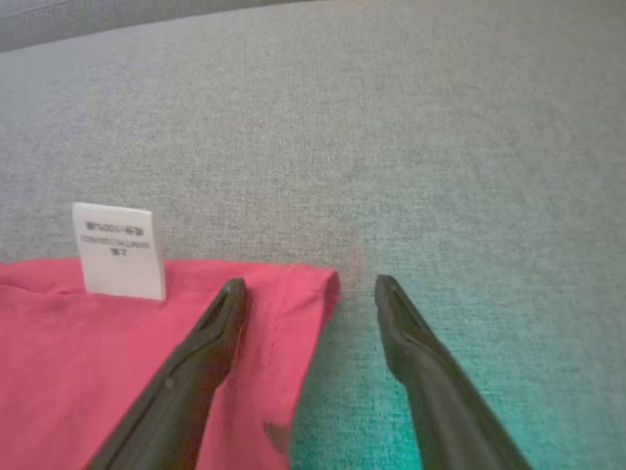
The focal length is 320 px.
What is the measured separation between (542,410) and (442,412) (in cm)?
5.3

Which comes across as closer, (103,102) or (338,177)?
(338,177)

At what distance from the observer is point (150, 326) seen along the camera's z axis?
0.104 metres

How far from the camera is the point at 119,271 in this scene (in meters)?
0.102

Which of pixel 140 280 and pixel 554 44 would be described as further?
pixel 554 44

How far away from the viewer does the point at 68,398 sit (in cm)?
9.3

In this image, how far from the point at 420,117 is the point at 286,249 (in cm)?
8.8

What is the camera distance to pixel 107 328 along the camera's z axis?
104 mm

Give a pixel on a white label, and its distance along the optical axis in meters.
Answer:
(119,250), 0.098 meters

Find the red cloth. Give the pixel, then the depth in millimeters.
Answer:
[19,365], 99 millimeters

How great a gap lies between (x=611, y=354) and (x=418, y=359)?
0.240ft

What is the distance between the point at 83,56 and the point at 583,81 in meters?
0.287

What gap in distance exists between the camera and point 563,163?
0.133m

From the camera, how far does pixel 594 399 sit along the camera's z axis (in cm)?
9.1

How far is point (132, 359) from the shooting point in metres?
0.099

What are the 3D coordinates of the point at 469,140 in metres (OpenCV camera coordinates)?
(0.067, -0.040, 0.141)

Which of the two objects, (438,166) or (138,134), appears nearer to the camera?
(438,166)

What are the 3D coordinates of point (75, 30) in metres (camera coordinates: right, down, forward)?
(-0.267, -0.231, 0.362)

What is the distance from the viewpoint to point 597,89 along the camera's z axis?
15.7 cm
